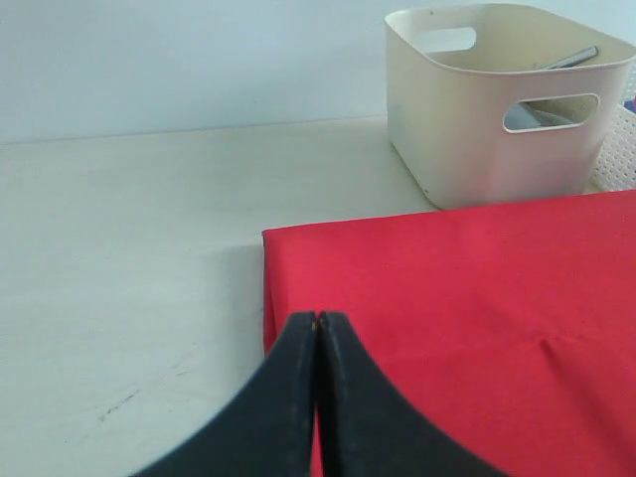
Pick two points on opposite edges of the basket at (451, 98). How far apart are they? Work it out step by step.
Physical span ≈ 23.0 cm
Edge pixels: (387, 110), (620, 99)
Span in the image = √((620 - 387)² + (110 - 99)²) = 233 px
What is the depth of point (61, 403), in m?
0.316
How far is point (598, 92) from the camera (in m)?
0.395
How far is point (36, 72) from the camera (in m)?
0.603
